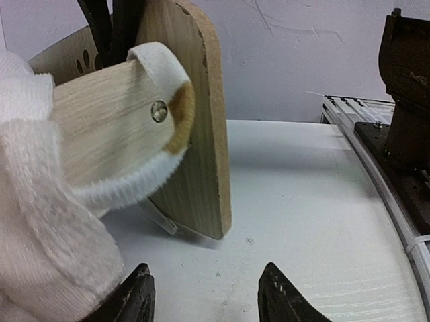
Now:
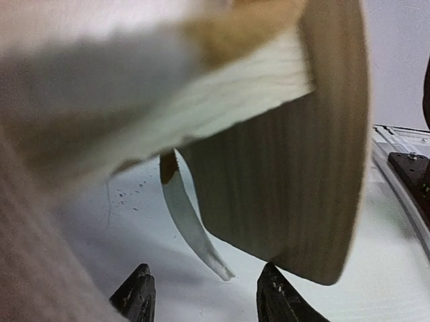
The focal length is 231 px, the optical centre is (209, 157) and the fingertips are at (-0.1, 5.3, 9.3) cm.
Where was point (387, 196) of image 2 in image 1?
[352, 162]
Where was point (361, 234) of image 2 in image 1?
[325, 195]
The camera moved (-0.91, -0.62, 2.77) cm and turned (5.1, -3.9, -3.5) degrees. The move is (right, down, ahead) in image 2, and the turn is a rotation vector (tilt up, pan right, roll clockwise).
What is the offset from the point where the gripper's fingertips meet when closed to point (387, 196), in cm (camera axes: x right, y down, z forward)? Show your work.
Match in image 1: (352, 162)
Lens distortion: too large to triangulate
Depth ≈ 19.3 cm
Right of the camera ≈ 19.1 cm
Down from the camera ≈ 4.2 cm
From the fingertips = (right, down, depth) − fingertips = (19.1, 4.2, 19.3) − (-0.1, 5.3, 9.3) = (19.2, -1.1, 10.0) cm
Between the fingers? no
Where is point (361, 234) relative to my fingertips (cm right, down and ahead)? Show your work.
Match in image 1: (325, 195)
Lens distortion: too large to triangulate
Depth ≈ 15.5 cm
Right of the camera ≈ 12.7 cm
Down from the camera ≈ 6.4 cm
From the fingertips = (right, down, depth) − fingertips = (12.7, 6.4, 15.5) − (-0.1, 5.3, 9.3) = (12.8, 1.1, 6.2) cm
Between the fingers? no
